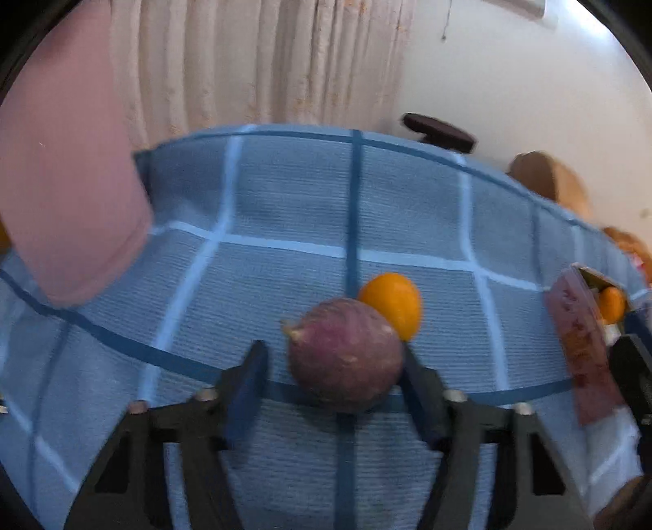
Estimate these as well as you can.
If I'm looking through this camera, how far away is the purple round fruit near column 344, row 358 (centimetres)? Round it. about 8 cm
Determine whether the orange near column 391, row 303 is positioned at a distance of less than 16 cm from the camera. yes
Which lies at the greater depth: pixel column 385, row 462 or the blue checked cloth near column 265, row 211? the blue checked cloth near column 265, row 211
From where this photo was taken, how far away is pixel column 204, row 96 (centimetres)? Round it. about 63 cm
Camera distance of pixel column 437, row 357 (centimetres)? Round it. about 13 cm
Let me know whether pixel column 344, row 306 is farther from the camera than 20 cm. no
